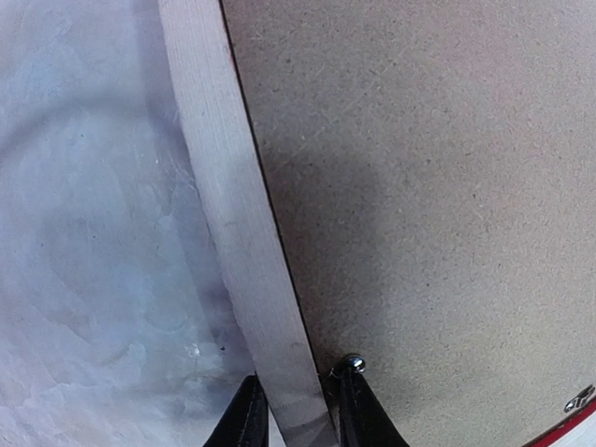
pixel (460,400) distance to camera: 4.0 in
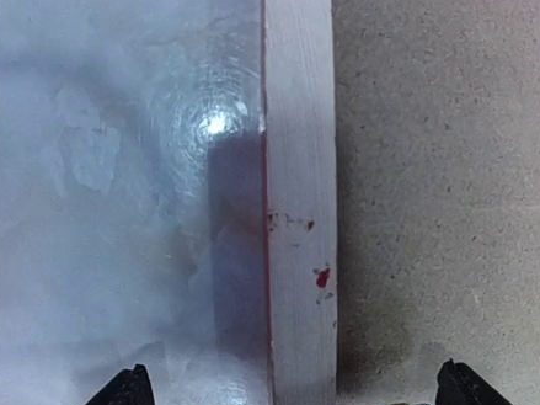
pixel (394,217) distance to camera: 4.1 in
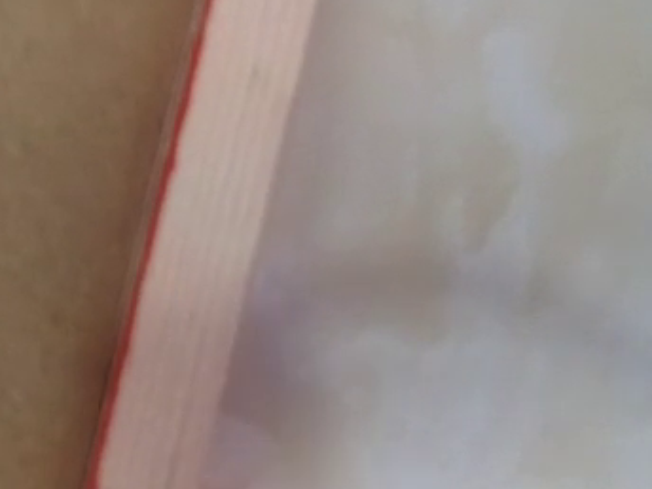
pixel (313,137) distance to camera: 6.6 in
